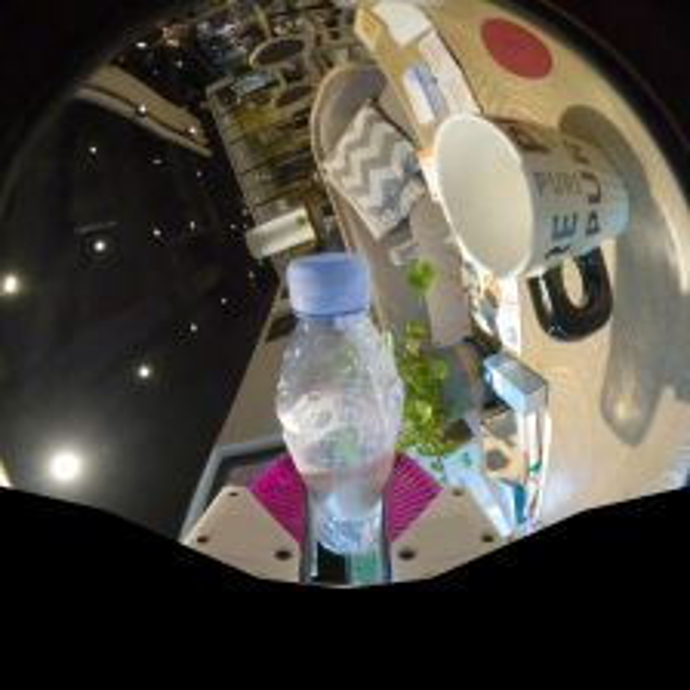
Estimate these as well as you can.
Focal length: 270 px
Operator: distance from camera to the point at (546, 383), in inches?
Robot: Somewhere near 10.3 inches.
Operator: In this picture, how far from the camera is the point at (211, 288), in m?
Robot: It's roughly 3.966 metres from the lens.
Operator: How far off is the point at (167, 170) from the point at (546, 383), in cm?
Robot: Close to 504.6 centimetres.
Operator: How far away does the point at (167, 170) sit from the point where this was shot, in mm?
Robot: It's roughly 2911 millimetres from the lens.
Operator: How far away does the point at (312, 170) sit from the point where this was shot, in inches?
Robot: The point at (312, 170) sits about 196.8 inches away.
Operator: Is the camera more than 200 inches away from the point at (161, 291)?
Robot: no
